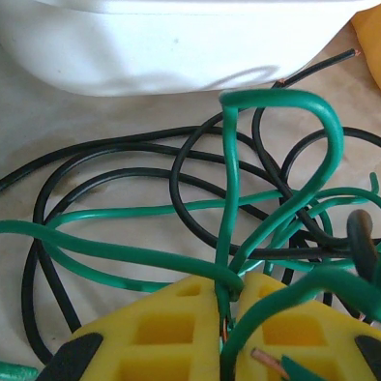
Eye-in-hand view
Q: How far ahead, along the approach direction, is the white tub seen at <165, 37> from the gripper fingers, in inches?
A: The white tub seen at <165, 37>: 2 inches.
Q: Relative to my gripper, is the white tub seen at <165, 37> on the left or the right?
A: Going by the photo, left.
